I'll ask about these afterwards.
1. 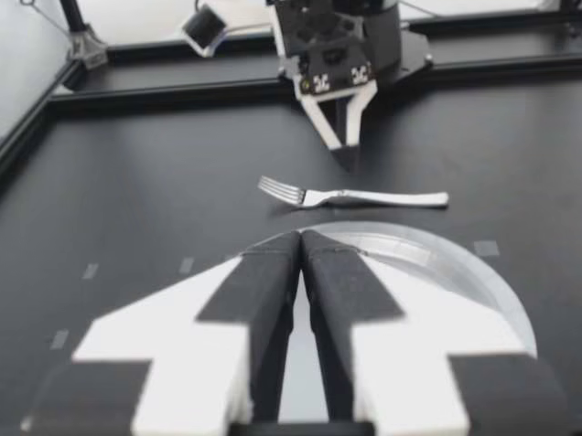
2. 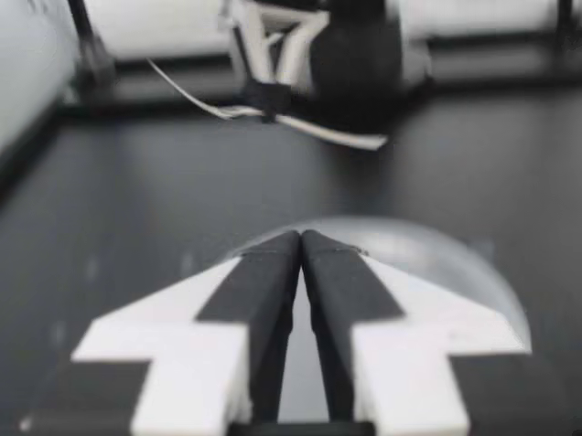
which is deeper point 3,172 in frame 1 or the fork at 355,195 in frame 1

Point 3,172 in frame 1.

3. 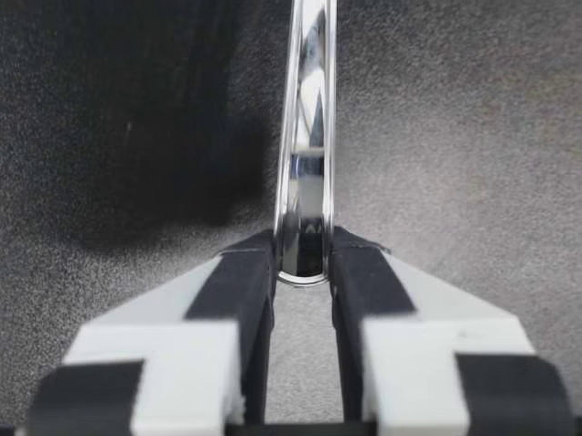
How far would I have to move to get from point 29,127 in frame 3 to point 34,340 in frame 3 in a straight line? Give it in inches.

~2.7 inches.

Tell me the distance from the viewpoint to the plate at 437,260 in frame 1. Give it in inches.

~18.3 inches.

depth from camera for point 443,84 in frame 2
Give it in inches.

~29.6 inches.

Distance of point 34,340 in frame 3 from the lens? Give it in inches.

~7.5 inches.

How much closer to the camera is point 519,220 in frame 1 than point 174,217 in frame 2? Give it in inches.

3.3 inches.

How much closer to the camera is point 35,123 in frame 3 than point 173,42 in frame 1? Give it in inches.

29.8 inches.

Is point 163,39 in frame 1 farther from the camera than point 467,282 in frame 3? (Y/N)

Y.

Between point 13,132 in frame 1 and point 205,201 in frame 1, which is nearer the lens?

Point 205,201 in frame 1.

